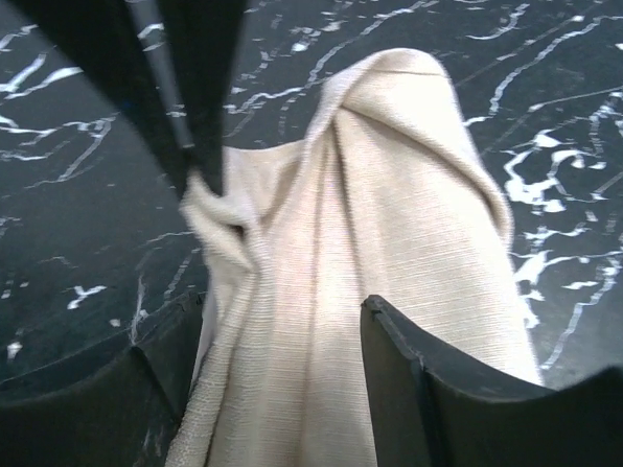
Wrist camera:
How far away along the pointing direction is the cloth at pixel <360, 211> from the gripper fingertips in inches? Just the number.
1.8
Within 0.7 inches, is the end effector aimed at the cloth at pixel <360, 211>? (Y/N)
N
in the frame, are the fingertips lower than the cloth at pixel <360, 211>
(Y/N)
Y
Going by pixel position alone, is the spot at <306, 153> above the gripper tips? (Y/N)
Y
